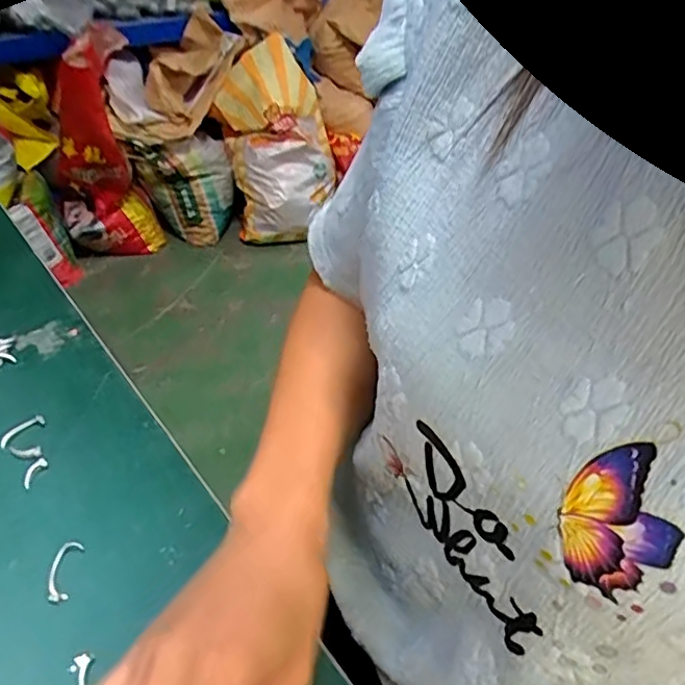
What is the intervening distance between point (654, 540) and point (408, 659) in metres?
0.192

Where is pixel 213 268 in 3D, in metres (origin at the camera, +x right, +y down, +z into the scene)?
(-0.399, -0.231, 1.833)

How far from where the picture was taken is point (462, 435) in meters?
0.232

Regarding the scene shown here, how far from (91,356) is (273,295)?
1.264 metres

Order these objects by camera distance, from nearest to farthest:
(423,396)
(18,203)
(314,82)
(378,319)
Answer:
(423,396) → (378,319) → (18,203) → (314,82)

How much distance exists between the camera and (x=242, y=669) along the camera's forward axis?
0.213m

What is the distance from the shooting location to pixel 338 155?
1869 millimetres

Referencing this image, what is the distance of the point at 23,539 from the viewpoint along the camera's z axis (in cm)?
33.2

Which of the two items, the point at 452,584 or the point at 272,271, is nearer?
the point at 452,584

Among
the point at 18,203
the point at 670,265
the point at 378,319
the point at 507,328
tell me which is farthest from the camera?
the point at 18,203

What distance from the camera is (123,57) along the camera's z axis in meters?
1.660

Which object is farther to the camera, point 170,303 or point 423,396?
point 170,303

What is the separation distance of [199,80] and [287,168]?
358 millimetres

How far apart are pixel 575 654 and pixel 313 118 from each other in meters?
1.795

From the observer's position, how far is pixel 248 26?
1793mm

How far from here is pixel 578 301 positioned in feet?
0.678

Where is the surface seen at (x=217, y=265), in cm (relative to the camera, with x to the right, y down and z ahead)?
(-39.1, -23.8, 183.8)

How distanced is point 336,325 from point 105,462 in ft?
0.562

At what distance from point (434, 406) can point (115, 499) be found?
0.221 m

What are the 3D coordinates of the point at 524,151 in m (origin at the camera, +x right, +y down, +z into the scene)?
(0.067, -0.071, 0.219)

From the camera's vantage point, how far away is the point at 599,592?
0.203 meters

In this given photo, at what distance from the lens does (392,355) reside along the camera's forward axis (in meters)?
0.255

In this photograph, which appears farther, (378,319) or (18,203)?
(18,203)
